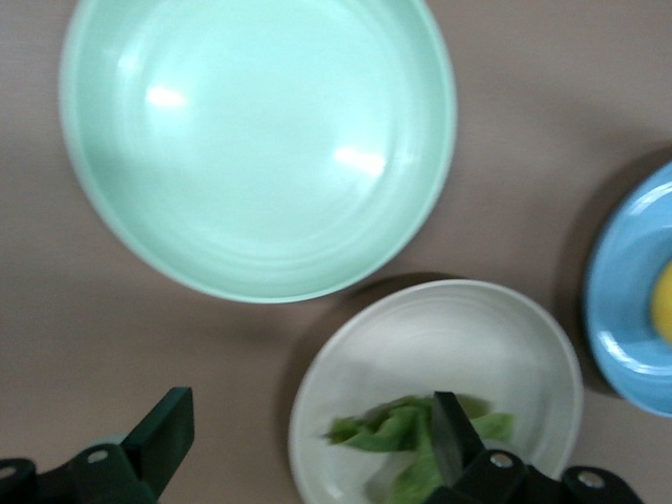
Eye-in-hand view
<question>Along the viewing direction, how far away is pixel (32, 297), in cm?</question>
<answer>23.1cm.</answer>
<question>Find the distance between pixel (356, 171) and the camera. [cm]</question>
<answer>24.2cm.</answer>
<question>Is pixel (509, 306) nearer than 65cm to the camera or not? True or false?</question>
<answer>True.</answer>
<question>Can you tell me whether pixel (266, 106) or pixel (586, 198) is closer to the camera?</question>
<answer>Pixel (266, 106).</answer>
